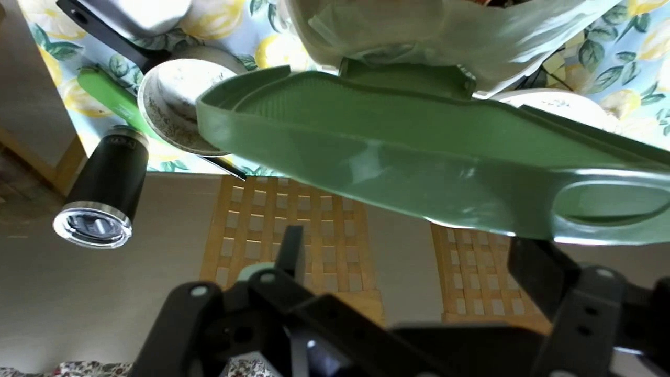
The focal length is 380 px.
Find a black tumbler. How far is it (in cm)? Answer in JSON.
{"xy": [110, 178], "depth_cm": 55.1}
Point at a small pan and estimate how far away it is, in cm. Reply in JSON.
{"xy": [172, 99], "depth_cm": 58.0}
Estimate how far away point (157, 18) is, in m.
0.467
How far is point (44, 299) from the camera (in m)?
1.299
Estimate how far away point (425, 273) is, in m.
1.405
